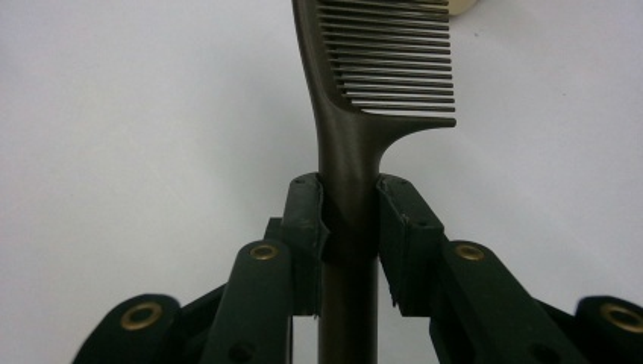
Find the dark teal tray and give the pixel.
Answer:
not in this picture
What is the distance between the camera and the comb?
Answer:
about 8.2 cm
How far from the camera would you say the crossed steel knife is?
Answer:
no crossed steel knife visible
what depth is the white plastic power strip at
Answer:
not in this picture
